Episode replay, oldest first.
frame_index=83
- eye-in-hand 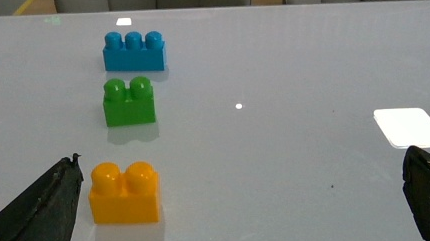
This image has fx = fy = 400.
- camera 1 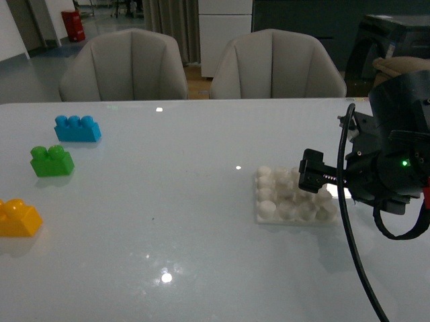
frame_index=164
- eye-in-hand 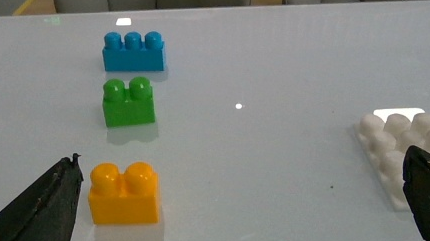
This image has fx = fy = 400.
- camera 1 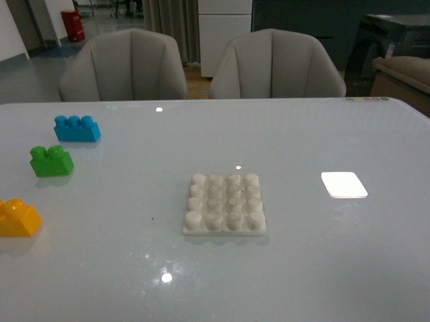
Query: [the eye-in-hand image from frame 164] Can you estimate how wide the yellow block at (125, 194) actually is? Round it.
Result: 6 cm
